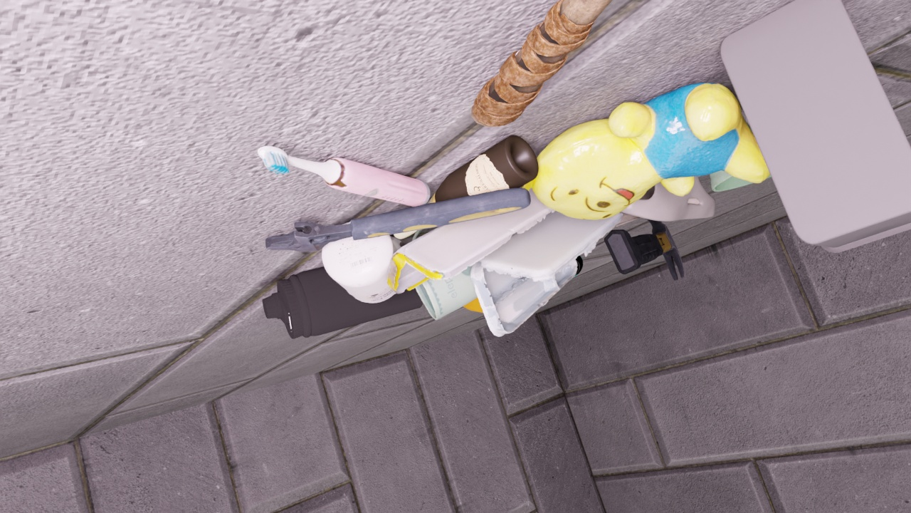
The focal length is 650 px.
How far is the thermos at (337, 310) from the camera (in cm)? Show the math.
Opposite edges: (284, 325), (415, 290)
Physical span parallel to the image plane ≈ 17.9 cm
Span in the image = √((415 - 284)² + (325 - 290)²) = 136 px
Distance = focal length · physical span / span in the image = 650 · 17.9 / 136 = 85.6 cm
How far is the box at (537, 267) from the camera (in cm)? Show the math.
Opposite edges: (489, 329), (620, 213)
Physical span parallel to the image plane ≈ 20.3 cm
Span in the image = √((620 - 489)² + (329 - 213)²) = 175 px
Distance = focal length · physical span / span in the image = 650 · 20.3 / 175 = 75.4 cm
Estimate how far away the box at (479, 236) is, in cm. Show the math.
Opposite edges: (388, 273), (552, 210)
Physical span parallel to the image plane ≈ 19.0 cm
Span in the image = √((552 - 388)² + (273 - 210)²) = 176 px
Distance = focal length · physical span / span in the image = 650 · 19.0 / 176 = 70.2 cm
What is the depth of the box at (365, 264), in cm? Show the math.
Opposite edges: (323, 266), (394, 266)
Physical span parallel to the image plane ≈ 8.2 cm
Span in the image = 394 - 323 = 71 px
Distance = focal length · physical span / span in the image = 650 · 8.2 / 71 = 75.1 cm
